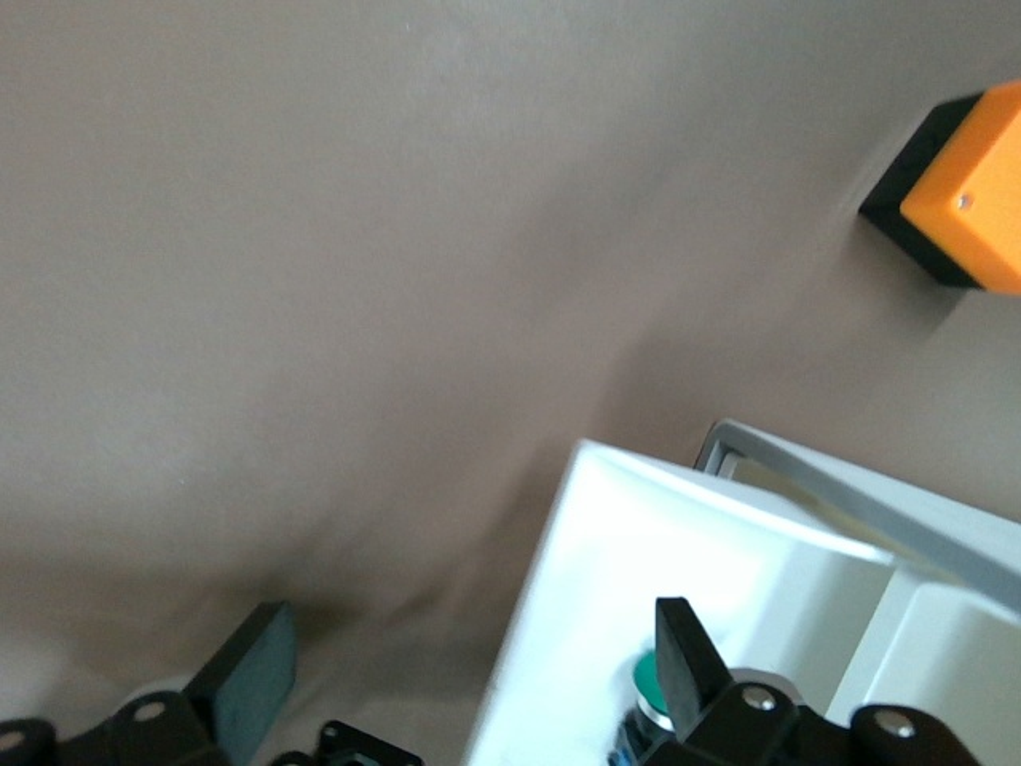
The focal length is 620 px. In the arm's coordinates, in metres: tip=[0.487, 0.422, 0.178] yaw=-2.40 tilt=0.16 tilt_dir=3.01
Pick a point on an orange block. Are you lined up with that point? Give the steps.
Orange block: at (962, 203)
Where the gripper would land: (457, 419)
Gap right in the image ≈ 0.235 m
Gap up in the image ≈ 0.112 m
Image right, in the arm's axes = (cos(yaw), sin(yaw)) = (cos(-2.40), sin(-2.40)) = (-0.737, -0.675)
Image up, in the arm's axes = (-sin(yaw), cos(yaw)) = (0.675, -0.737)
Move = gap right × image right + gap up × image up = 0.235 × (-0.737, -0.675) + 0.112 × (0.675, -0.737) = (-0.098, -0.241) m
New position = tip + move = (0.487, 0.422) + (-0.098, -0.241) = (0.389, 0.181) m
Distance to move = √((-0.098)² + (-0.241)²) = 0.260 m
Lined up (within 0.02 m)? 0.260 ≥ 0.02, so no
